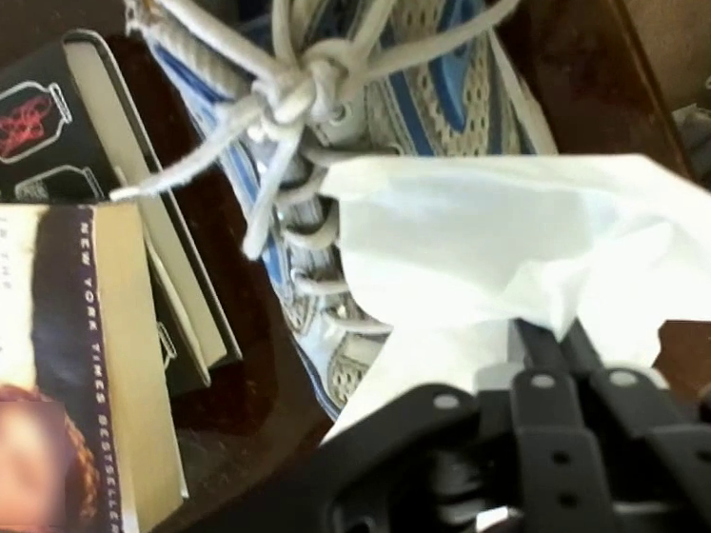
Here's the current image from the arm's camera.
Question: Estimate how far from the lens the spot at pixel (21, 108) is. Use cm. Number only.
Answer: 29.1

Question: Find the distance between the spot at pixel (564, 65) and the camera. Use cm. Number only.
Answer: 23.3

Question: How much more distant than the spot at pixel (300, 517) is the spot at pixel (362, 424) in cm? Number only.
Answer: 2.1

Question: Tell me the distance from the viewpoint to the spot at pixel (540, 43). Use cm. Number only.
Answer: 23.4

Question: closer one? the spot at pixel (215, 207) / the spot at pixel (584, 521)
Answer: spot at pixel (584, 521)

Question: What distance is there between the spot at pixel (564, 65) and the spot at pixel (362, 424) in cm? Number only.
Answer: 16.8

